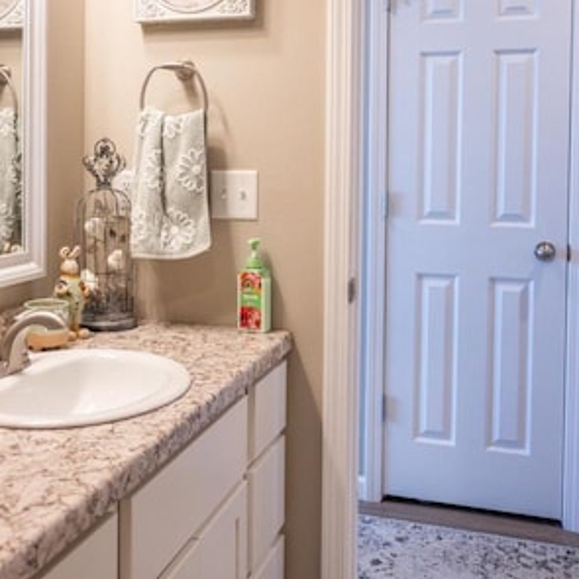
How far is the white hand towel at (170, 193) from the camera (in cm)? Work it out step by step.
Edge pixels: (170, 114), (170, 259)
True span ≈ 35.6 cm
Apparent span = 259 - 114 = 145 px
Focal length ≈ 770 px
Depth = focal length × true span / apparent span = 770 × 35.6 / 145 = 189.0 cm
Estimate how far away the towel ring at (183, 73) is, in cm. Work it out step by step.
Edge pixels: (138, 94), (208, 94)
True span ≈ 17.7 cm
Apparent span = 208 - 138 = 70 px
Depth = focal length × true span / apparent span = 770 × 17.7 / 70 = 194.7 cm
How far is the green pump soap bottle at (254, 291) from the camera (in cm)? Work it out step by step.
Edge pixels: (254, 238), (254, 332)
True span ≈ 22.6 cm
Apparent span = 332 - 238 = 94 px
Depth = focal length × true span / apparent span = 770 × 22.6 / 94 = 185.1 cm
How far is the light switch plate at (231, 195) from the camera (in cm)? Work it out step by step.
Edge pixels: (233, 169), (233, 220)
True span ≈ 12.8 cm
Apparent span = 220 - 169 = 51 px
Depth = focal length × true span / apparent span = 770 × 12.8 / 51 = 193.3 cm
